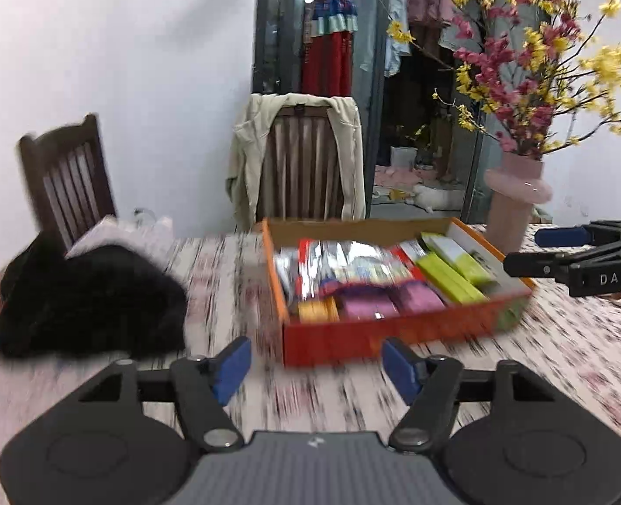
Between pixel 351,54 and pixel 368,134, which is at greater depth?
=> pixel 368,134
Between pixel 188,211 and pixel 360,189, which is at greater depth?
=> pixel 188,211
Between pixel 352,250 and pixel 577,169, which is at greater depth?
=> pixel 577,169
Range to pixel 368,193 (centimeters)?
=> approx. 208 cm
For the log: distance between pixel 360,189 and pixel 351,54 (centimeters)?
=> approx. 60 cm
How much distance lies between pixel 577,169 and pixel 368,193, point to point (centimeters)?
=> approx. 189 cm
how far pixel 352,250 from pixel 188,211
Report lengths in centimeters.
=> approx. 153 cm
